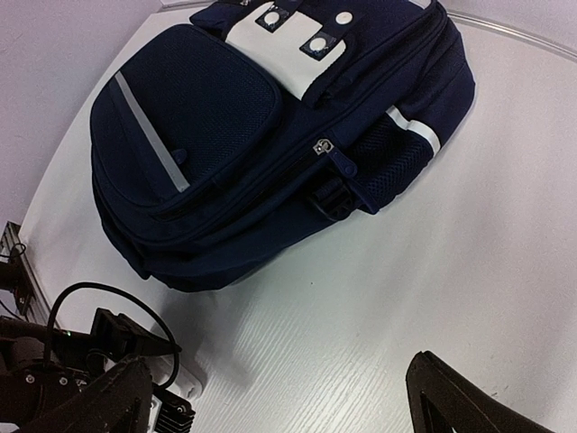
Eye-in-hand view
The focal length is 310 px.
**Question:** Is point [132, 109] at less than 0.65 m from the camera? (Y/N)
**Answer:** Y.

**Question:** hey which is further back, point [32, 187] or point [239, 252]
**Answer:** Point [32, 187].

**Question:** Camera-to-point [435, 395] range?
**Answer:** Around 0.077 m.

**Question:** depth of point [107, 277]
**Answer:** Around 0.419 m.

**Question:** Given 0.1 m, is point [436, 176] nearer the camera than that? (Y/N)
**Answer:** N.

